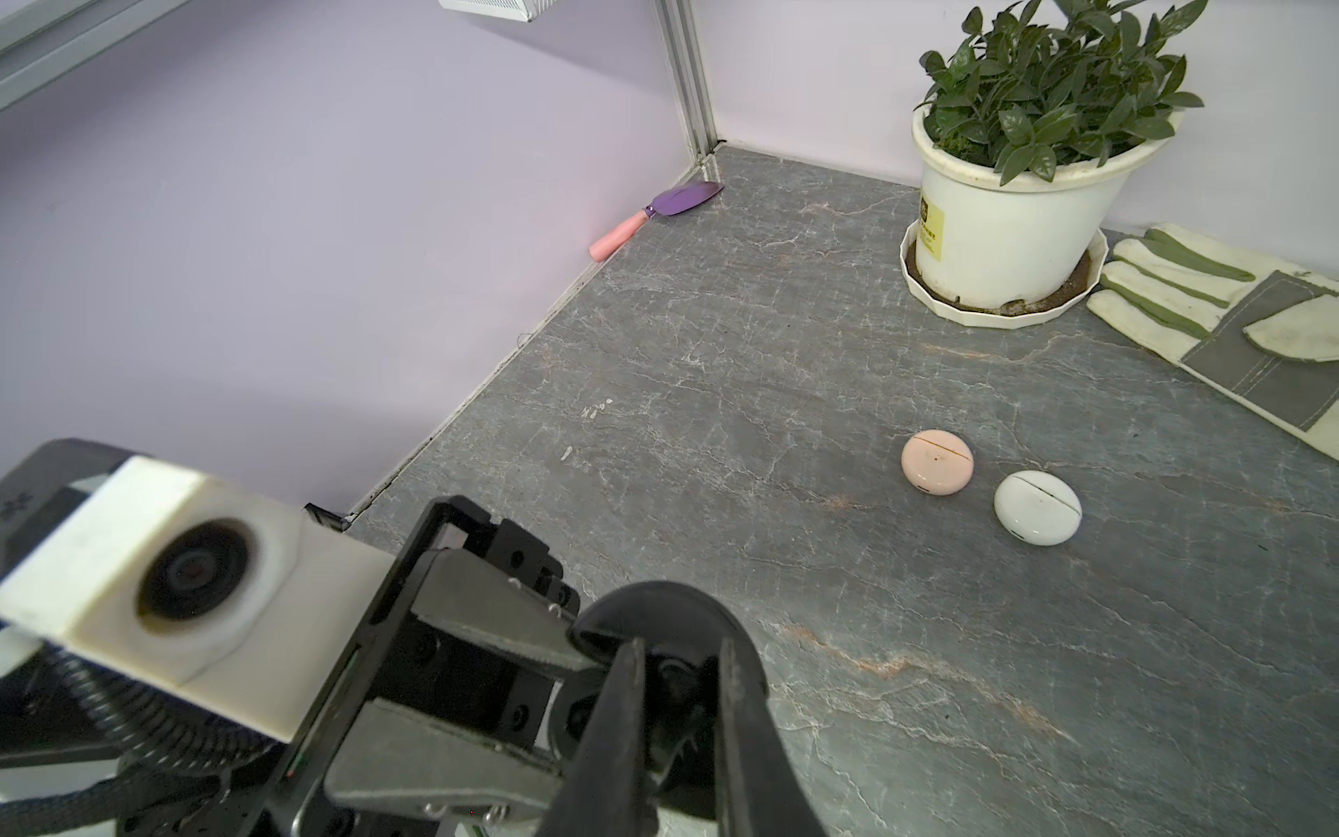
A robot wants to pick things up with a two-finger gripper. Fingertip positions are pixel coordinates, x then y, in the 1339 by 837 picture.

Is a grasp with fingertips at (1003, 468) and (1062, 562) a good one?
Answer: Yes

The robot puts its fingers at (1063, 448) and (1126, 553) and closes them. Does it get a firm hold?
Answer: No

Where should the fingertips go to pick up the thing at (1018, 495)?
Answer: [[985, 479], [1086, 548]]

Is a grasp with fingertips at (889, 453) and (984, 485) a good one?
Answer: Yes

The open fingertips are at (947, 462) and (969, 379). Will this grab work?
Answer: No

